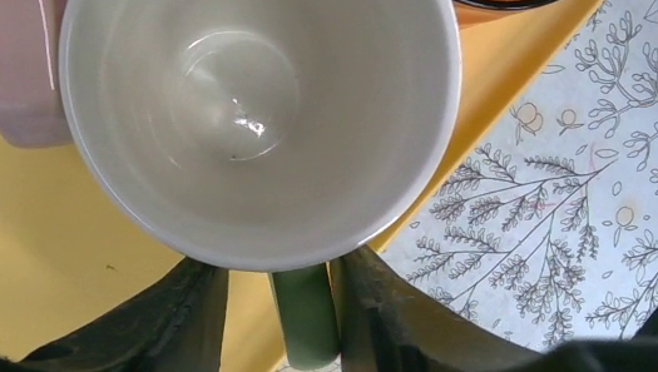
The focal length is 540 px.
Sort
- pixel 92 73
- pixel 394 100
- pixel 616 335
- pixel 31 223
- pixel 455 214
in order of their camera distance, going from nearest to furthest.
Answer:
pixel 92 73, pixel 394 100, pixel 31 223, pixel 455 214, pixel 616 335

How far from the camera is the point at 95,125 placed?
100 millimetres

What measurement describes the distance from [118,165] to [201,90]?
0.100ft

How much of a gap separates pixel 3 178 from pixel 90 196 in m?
0.031

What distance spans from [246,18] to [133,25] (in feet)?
0.092

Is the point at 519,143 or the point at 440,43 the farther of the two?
the point at 519,143

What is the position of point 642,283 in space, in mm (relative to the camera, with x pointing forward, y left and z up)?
(261, -146, -46)

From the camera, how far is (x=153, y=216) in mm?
104

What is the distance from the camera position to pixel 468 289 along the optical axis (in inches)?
9.42

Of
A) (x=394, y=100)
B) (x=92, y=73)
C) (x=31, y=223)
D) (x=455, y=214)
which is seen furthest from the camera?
(x=455, y=214)

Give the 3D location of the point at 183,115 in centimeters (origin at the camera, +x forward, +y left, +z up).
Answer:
(12.1, 3.3, 1.6)

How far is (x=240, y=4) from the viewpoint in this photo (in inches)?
4.76

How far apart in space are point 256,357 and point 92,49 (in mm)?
150

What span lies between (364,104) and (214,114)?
0.035 m

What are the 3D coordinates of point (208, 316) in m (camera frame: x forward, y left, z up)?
(0.105, 0.024, -0.026)

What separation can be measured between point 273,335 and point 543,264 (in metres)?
0.124

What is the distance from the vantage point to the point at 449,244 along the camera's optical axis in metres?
0.235

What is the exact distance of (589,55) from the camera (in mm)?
242

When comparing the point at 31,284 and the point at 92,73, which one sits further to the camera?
the point at 31,284

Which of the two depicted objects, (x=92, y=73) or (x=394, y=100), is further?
(x=394, y=100)

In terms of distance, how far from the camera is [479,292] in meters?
0.241

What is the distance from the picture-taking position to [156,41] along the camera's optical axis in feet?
0.369

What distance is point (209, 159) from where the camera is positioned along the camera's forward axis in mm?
124
